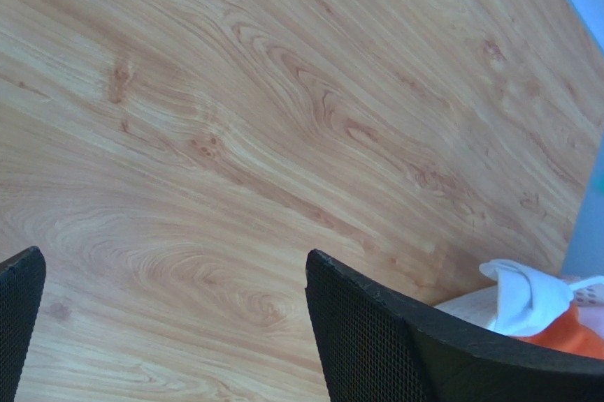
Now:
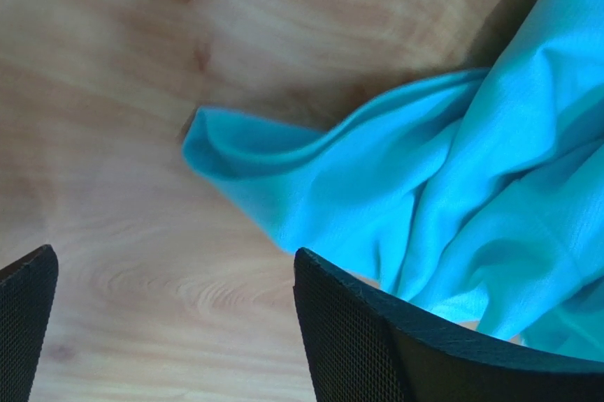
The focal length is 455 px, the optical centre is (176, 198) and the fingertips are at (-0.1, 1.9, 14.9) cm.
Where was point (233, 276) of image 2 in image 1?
[155, 251]
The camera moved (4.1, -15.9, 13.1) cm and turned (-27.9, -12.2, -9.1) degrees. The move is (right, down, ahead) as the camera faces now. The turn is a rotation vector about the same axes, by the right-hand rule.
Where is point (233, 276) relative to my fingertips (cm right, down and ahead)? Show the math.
Same point in image 1: (155, 251)
Lens distortion: small
With the camera's turn undone = (155, 251) rotated by (27.9, 12.2, 9.1) degrees = (266, 24)
Parallax in y = 24 - 276 = -252 px
Pixels from centre = 24 - 198 = -174 px
Depth = (focal length * move down - pixels from centre * move ahead) / parallax = (455 * (-15.9) - (-174) * 13.1) / (-252) = (-7234.5 - (-2279.4)) / (-252) = -4955.1 / (-252) = 19.7 cm
Right of the camera = (x - centre x) * depth / focal length = (233 - 176) * 19.7 / 455 = 2.5 cm
Down from the camera = (y - centre y) * depth / focal length = (276 - 198) * 19.7 / 455 = 3.4 cm
From the fingertips = (right, down, depth) - fingertips = (2.5, 3.4, 19.7) - (-0.1, 1.9, 14.9) = (2.6, 1.5, 4.8) cm
Is that point where the fingertips would close? no
